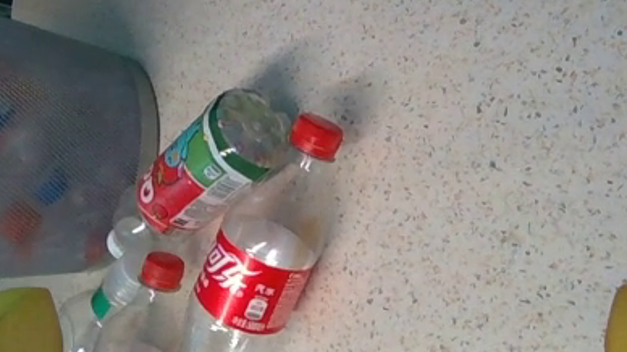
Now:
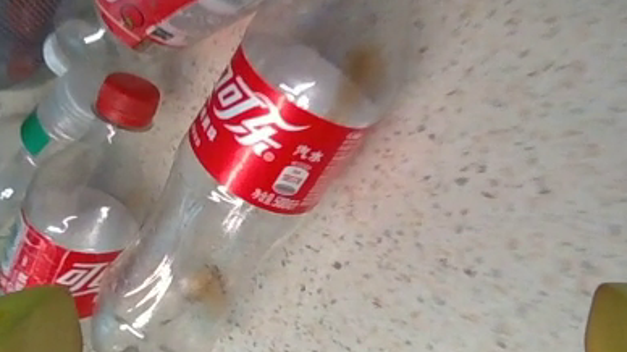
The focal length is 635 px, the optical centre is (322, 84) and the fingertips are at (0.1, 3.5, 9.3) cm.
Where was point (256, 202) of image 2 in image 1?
[236, 326]
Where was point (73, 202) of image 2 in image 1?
[127, 351]
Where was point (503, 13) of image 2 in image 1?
[382, 186]
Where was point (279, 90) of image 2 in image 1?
[243, 250]
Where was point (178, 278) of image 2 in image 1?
out of view
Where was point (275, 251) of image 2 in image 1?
out of view
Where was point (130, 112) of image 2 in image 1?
[163, 278]
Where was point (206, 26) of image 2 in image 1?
[207, 214]
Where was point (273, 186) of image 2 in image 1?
[245, 314]
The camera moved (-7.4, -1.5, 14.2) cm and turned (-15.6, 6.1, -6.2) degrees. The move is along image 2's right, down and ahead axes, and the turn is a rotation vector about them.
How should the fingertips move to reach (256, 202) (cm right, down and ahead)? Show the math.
Match in image 1: (236, 326)
Lens distortion: small
Corrected for the turn = (236, 326) rotated by (15.6, -6.1, 6.2) degrees = (157, 132)
Shift in x = 157 - 256 = -99 px
Pixels from centre = 157 - 322 = -165 px
Depth = (focal length * move right - pixels from centre * move ahead) / shift = (635 * (-7.4) - (-165) * 14.2) / (-99) = (-4699 - (-2343)) / (-99) = -2356 / (-99) = 23.8 cm
Right of the camera = (x - centre x) * depth / focal length = (256 - 322) * 23.8 / 635 = -2.5 cm
Down from the camera = (y - centre y) * depth / focal length = (202 - 84) * 23.8 / 635 = 4.4 cm
From the fingertips = (right, down, depth) - fingertips = (-2.5, 4.4, 23.8) - (0.1, 3.5, 9.3) = (-2.6, 0.9, 14.5) cm
Between the fingers? no
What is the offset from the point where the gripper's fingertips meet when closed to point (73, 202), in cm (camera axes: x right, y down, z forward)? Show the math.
Match in image 1: (127, 351)
Lens distortion: small
Corrected for the turn = (127, 351) rotated by (15.6, -6.1, 6.2) degrees = (48, 146)
Shift in y = 146 - 202 = -56 px
Pixels from centre = 146 - 84 = 62 px
Depth = (focal length * move down - pixels from centre * move ahead) / shift = (635 * (-1.5) - 62 * 14.2) / (-56) = (-952.5 - 880.4) / (-56) = -1832.9 / (-56) = 32.7 cm
Right of the camera = (x - centre x) * depth / focal length = (73 - 322) * 32.7 / 635 = -12.8 cm
Down from the camera = (y - centre y) * depth / focal length = (202 - 84) * 32.7 / 635 = 6.1 cm
From the fingertips = (right, down, depth) - fingertips = (-12.8, 6.1, 32.7) - (0.1, 3.5, 9.3) = (-12.9, 2.6, 23.4) cm
Between the fingers? no
